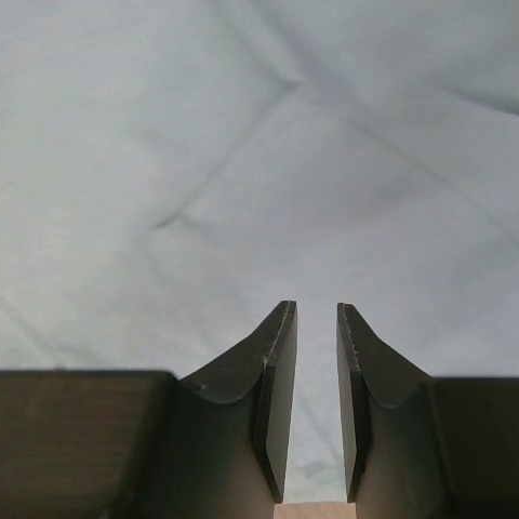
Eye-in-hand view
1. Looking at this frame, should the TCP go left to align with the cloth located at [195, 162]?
yes
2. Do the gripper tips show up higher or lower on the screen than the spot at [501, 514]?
Higher.
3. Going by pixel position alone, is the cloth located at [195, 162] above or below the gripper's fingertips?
Above.
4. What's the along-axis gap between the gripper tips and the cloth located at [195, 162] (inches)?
Approximately 4.1 inches.
